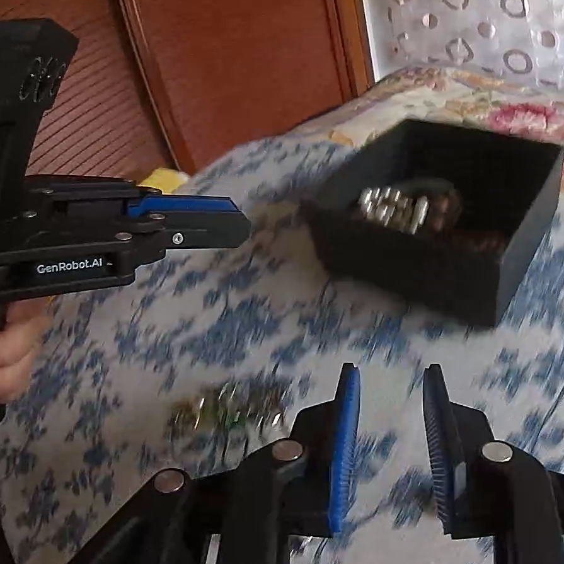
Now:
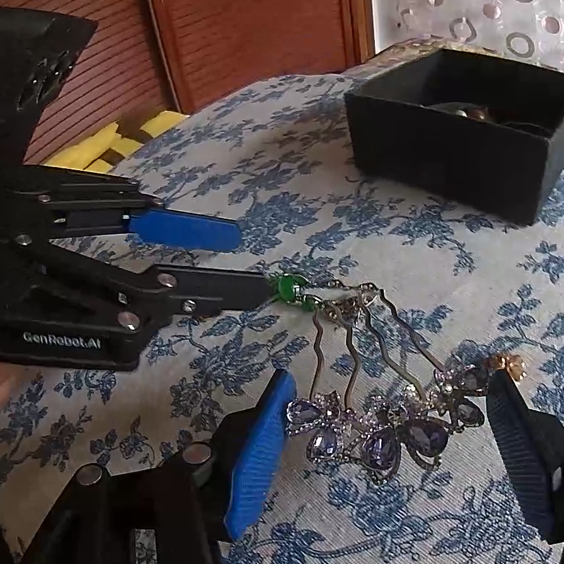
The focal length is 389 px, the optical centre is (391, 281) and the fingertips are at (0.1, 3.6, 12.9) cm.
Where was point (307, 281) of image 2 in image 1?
[270, 403]
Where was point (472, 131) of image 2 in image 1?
[424, 251]
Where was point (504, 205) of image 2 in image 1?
[464, 309]
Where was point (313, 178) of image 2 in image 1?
[280, 278]
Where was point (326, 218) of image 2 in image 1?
[289, 329]
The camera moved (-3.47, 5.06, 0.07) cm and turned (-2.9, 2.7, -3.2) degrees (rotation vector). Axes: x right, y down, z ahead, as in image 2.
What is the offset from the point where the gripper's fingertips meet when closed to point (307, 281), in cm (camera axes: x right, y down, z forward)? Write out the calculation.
Same point in image 1: (270, 403)
Lens distortion: too large to triangulate
Estimated depth ~ 19.3 cm
Right of the camera = (x - centre x) * depth / focal length = (307 - 391) * 19.3 / 389 = -4.2 cm
Down from the camera = (y - centre y) * depth / focal length = (281 - 281) * 19.3 / 389 = 0.0 cm
From the fingertips = (right, down, depth) - fingertips = (-4.2, 0.0, 19.3) - (0.1, 3.6, 12.9) = (-4.3, -3.6, 6.4) cm
Between the fingers? no
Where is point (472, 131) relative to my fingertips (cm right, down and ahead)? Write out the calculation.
Same point in image 1: (424, 251)
Lens distortion: too large to triangulate
Estimated depth ~ 18.6 cm
Right of the camera ~ 4.2 cm
Down from the camera ~ -7.7 cm
From the fingertips = (right, down, depth) - fingertips = (4.2, -7.7, 18.6) - (0.1, 3.6, 12.9) = (4.1, -11.3, 5.7) cm
Between the fingers? no
